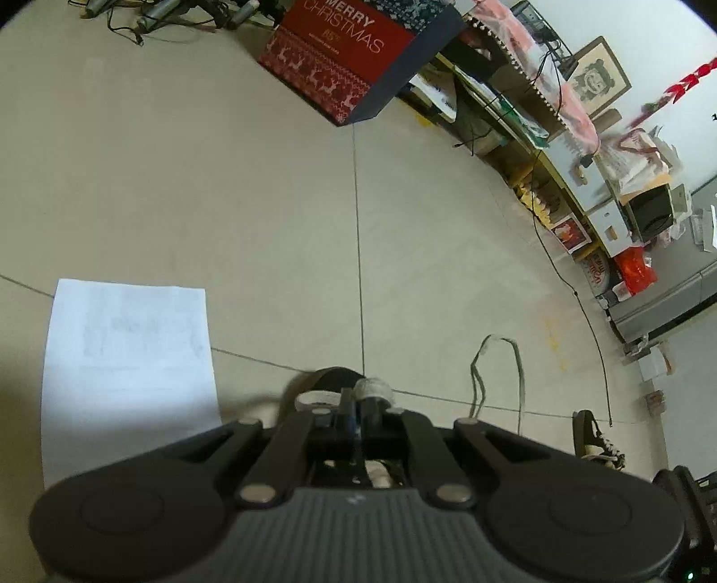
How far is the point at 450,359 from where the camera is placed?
1.390ft

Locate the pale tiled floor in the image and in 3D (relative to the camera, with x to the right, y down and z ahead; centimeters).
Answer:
(269, 224), at (-9.0, -9.4, 33.3)

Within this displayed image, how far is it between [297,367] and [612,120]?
1.74 metres

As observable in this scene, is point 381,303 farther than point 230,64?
No

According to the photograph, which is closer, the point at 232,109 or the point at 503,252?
the point at 232,109

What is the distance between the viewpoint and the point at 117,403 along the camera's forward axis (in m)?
0.18

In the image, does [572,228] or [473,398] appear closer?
[473,398]

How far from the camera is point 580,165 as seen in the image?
101.8 centimetres

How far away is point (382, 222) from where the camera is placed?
0.47 metres

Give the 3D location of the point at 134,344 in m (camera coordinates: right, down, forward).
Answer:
(-0.158, 0.020, 0.202)

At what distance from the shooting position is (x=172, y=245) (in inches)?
10.01

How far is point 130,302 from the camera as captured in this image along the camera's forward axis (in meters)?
0.21

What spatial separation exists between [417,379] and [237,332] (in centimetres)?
20.4

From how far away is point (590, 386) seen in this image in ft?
2.81

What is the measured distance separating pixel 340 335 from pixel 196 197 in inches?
7.86

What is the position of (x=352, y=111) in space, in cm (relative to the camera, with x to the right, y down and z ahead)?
(-0.6, -35.3, 50.5)

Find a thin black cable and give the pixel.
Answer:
(575, 292)

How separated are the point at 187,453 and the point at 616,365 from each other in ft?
6.59

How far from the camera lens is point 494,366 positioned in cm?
49.0
